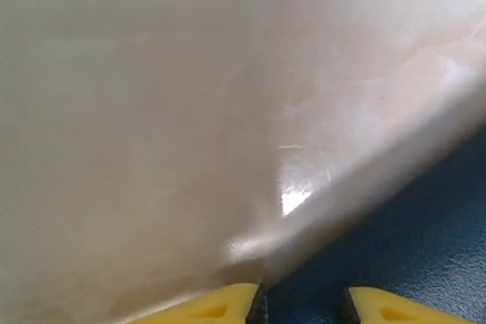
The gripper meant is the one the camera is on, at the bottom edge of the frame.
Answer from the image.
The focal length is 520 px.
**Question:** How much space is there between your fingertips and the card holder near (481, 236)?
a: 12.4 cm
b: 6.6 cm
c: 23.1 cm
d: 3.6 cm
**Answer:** d

